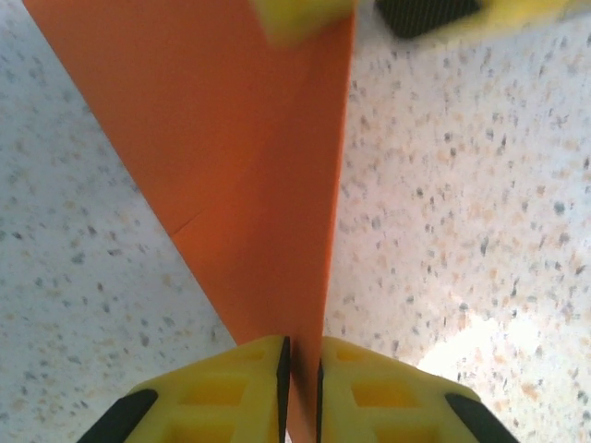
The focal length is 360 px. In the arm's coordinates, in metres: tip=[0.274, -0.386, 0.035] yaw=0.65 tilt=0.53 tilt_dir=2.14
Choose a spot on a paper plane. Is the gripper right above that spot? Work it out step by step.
Paper plane: at (248, 157)
Where the gripper would land: (300, 353)
Gap right in the image ≈ -0.014 m
Gap up in the image ≈ 0.054 m
Image right, in the arm's axes = (cos(yaw), sin(yaw)) = (cos(0.65), sin(0.65)) = (0.796, 0.605)
Image up, in the arm's axes = (-sin(yaw), cos(yaw)) = (-0.605, 0.796)
Move = gap right · image right + gap up · image up = -0.014 · (0.796, 0.605) + 0.054 · (-0.605, 0.796) = (-0.044, 0.035) m
Goal = tip + move = (0.274, -0.386) + (-0.044, 0.035) = (0.230, -0.351) m
Length of the move = √((-0.044)² + 0.035²) = 0.056 m
Lined up (within 0.02 m)? 0.056 ≥ 0.02, so no
